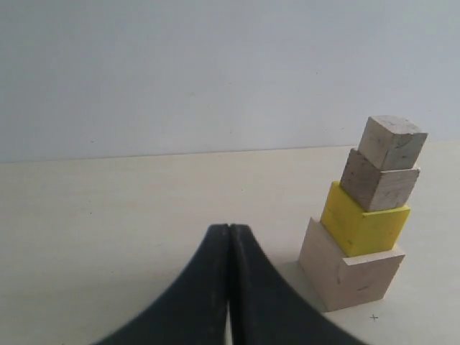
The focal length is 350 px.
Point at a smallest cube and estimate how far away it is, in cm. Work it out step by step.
Location: (392, 141)
Edge pixels: (379, 168), (402, 117)
Size in the image = sqrt((402 - 379)**2 + (168 - 117)**2) = 56 px
Physical size ~ 5.5 cm
Depth = focal length * physical size / size in the image = 350 * 5.5 / 56 = 34.4 cm
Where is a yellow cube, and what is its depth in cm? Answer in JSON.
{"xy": [363, 233], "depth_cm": 37.4}
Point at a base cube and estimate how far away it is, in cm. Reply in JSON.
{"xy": [346, 282], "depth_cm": 39.6}
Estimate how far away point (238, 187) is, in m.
0.611
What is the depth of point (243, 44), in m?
0.596
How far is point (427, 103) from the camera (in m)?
0.783
